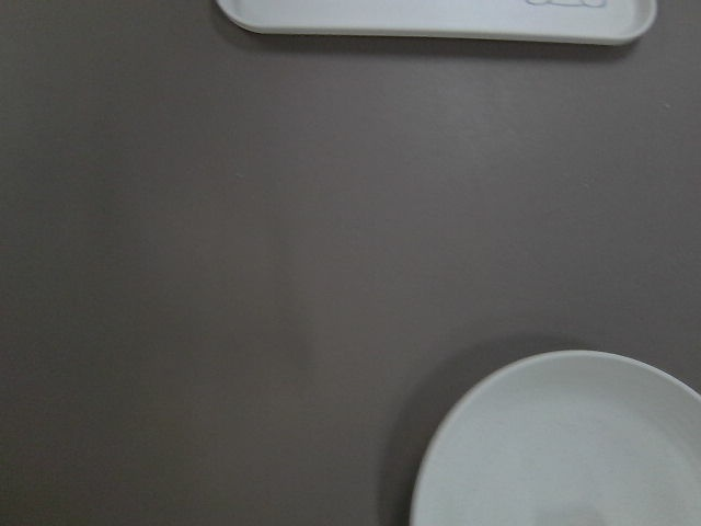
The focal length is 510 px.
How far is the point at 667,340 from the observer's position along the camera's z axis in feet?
1.004

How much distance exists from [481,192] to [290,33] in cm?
16.5

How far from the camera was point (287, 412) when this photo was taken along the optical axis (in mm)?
286

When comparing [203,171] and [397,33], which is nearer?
[203,171]

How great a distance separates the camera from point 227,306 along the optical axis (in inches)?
11.76

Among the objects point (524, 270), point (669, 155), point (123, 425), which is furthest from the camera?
point (669, 155)

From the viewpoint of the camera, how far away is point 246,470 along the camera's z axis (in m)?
0.278

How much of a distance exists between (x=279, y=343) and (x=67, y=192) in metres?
0.160

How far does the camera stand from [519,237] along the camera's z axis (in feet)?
1.041

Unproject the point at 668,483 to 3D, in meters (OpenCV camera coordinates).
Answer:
(0.177, 0.122, 0.283)

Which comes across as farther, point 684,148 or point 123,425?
point 684,148

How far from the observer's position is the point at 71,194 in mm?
310

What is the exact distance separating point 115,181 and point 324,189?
129 mm

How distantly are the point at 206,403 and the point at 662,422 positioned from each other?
25.6 cm

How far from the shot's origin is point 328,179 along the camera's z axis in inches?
12.62

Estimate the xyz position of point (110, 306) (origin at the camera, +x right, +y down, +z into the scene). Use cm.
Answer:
(-14.0, 2.3, 29.6)

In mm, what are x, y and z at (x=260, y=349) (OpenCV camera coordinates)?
(-52, 48, 294)

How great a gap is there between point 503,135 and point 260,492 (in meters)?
0.262

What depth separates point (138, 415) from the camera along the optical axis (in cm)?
28.2

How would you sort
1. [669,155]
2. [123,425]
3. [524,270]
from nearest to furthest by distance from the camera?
[123,425], [524,270], [669,155]

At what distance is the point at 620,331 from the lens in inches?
12.05

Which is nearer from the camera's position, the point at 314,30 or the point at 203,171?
the point at 203,171

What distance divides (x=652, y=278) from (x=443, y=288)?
131mm
